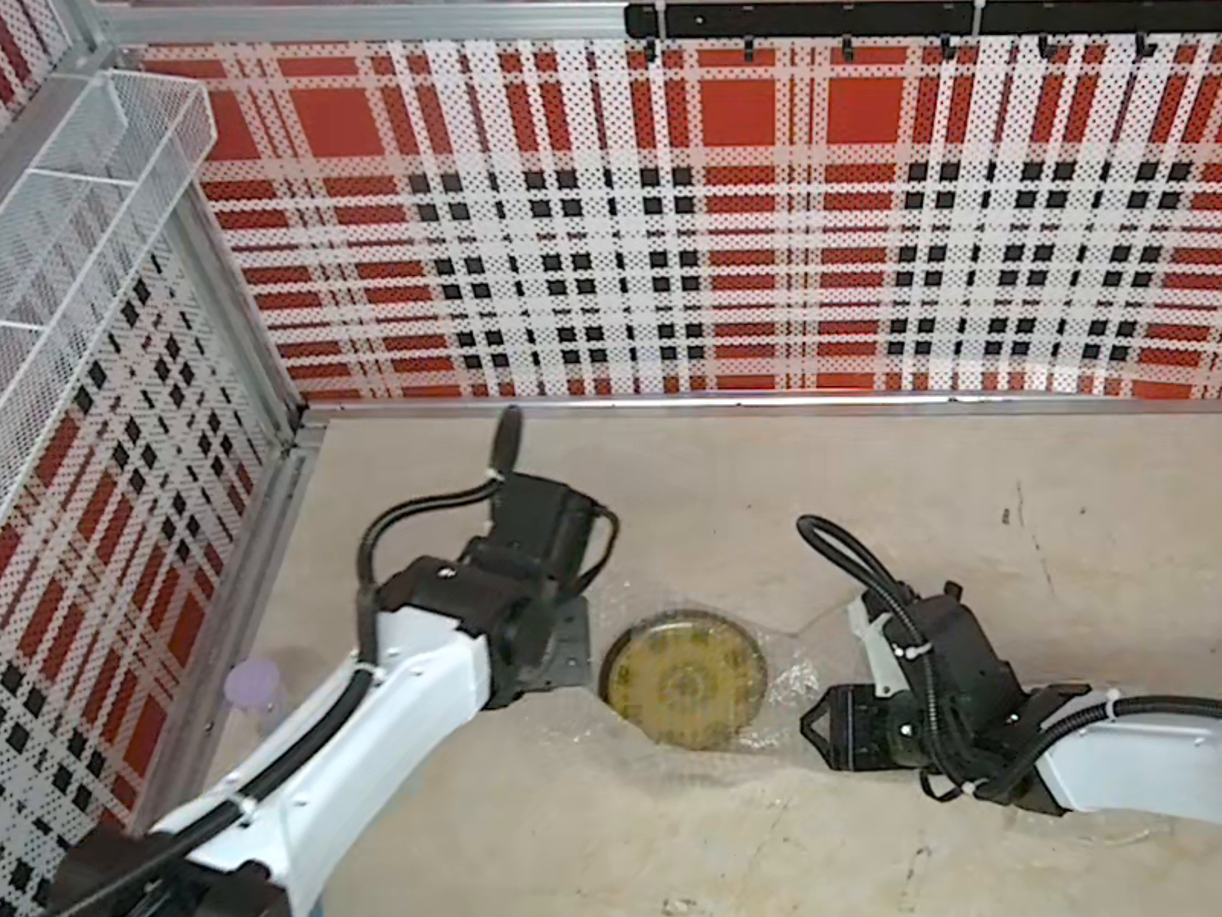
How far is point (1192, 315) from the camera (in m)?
1.208
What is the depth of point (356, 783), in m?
0.505
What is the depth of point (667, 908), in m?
0.884
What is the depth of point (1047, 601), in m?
1.082
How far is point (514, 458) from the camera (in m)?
0.722
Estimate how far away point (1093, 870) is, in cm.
90.0
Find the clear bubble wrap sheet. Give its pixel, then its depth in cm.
(701, 873), 90.3 cm
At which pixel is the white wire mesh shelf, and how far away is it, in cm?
(51, 255), 81.5 cm
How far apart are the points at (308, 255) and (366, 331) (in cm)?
10.8
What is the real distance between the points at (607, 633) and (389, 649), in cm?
48.0
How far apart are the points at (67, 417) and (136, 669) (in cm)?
23.3
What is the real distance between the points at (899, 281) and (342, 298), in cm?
58.4
